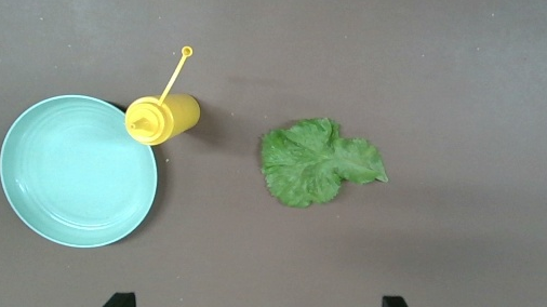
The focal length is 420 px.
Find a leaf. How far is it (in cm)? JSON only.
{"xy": [307, 159], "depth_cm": 54.8}
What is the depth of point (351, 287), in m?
0.587
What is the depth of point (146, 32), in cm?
52.7
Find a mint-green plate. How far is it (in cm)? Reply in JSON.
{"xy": [79, 181], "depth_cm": 55.0}
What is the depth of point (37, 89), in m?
0.536
